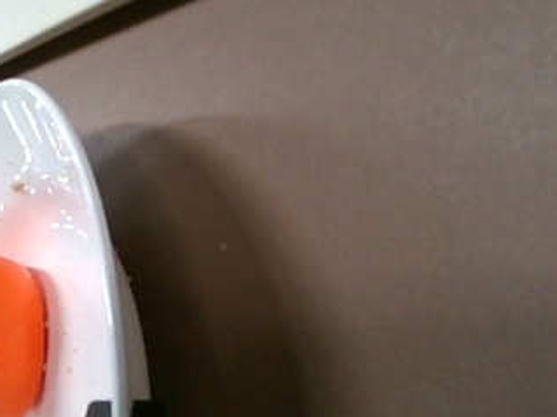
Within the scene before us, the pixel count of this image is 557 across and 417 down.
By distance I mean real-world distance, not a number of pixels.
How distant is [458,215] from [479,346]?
2.5 cm

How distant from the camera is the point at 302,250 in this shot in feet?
0.56

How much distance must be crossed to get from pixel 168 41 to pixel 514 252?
0.13 metres

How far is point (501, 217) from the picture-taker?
13.4 cm

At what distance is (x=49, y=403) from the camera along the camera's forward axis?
0.24m

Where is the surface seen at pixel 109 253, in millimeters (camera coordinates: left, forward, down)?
(39, 152, 10)

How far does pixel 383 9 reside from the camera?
0.516ft

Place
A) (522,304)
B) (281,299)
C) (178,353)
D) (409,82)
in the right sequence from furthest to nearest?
(178,353) → (281,299) → (409,82) → (522,304)

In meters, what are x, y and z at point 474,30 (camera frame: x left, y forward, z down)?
(-0.038, 0.141, -0.036)

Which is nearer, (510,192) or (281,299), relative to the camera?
(510,192)

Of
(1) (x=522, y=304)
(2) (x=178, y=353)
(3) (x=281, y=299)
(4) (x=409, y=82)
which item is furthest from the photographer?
(2) (x=178, y=353)

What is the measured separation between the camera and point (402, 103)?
0.499 ft

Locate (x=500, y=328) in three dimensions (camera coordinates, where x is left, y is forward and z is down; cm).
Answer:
(-4.0, 13.3, 2.2)

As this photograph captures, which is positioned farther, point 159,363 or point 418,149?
point 159,363

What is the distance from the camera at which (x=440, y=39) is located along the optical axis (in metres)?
0.15

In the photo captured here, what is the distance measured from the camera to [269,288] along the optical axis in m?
0.18

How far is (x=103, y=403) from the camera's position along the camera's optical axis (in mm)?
151

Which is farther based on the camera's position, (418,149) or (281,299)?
(281,299)

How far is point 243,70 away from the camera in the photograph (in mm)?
190

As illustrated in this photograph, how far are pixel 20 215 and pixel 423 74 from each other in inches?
6.85

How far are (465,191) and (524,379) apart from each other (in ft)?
0.12

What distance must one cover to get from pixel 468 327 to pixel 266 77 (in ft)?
0.28

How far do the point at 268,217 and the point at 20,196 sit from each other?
12.4cm
